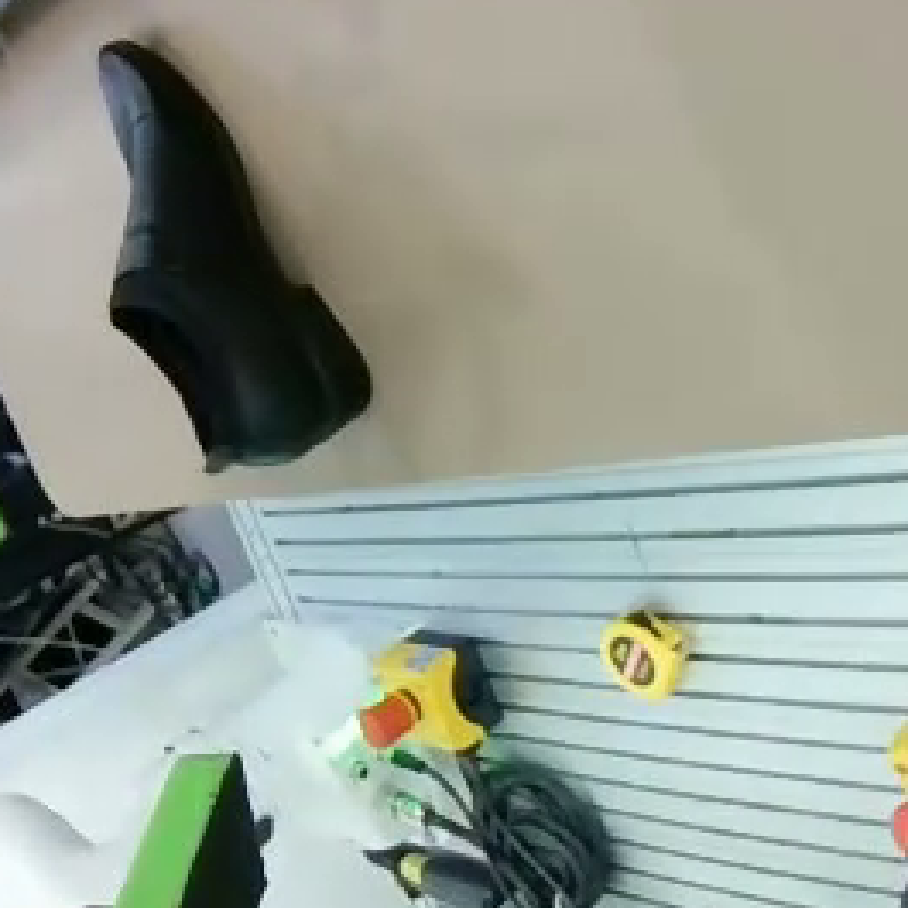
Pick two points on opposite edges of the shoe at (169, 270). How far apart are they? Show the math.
Real span ≈ 9.6 cm
Opposite edges: (111, 306), (258, 218)
Span in the image = sqrt((258 - 111)^2 + (306 - 218)^2) = 171 px
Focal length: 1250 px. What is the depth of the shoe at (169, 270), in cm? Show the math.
Depth = focal length * real span / span in the image = 1250 * 9.6 / 171 = 70.2 cm
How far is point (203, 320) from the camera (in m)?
0.64
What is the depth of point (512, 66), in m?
0.53
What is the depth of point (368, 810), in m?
1.05
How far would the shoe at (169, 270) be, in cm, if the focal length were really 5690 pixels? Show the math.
Depth = focal length * real span / span in the image = 5690 * 9.6 / 171 = 319.4 cm
